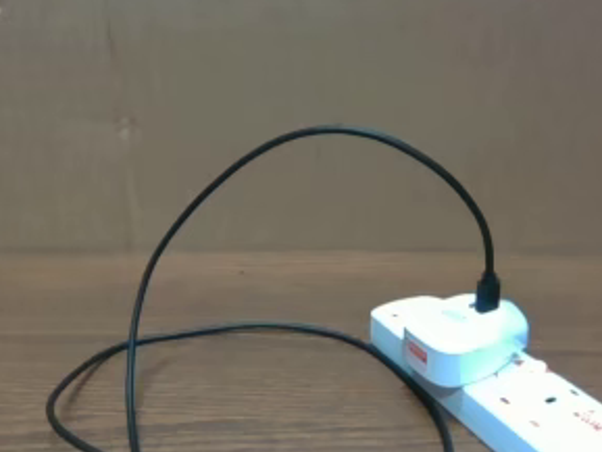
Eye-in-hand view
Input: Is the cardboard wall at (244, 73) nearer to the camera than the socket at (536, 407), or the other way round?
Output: The socket.
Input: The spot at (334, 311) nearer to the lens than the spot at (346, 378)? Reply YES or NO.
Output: NO
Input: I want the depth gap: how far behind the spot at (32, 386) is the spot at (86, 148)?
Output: By about 0.182 metres.
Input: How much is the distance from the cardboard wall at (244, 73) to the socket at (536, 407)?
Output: 0.359 metres
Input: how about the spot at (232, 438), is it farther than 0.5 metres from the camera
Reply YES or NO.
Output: NO
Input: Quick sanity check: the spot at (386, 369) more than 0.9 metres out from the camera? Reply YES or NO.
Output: NO
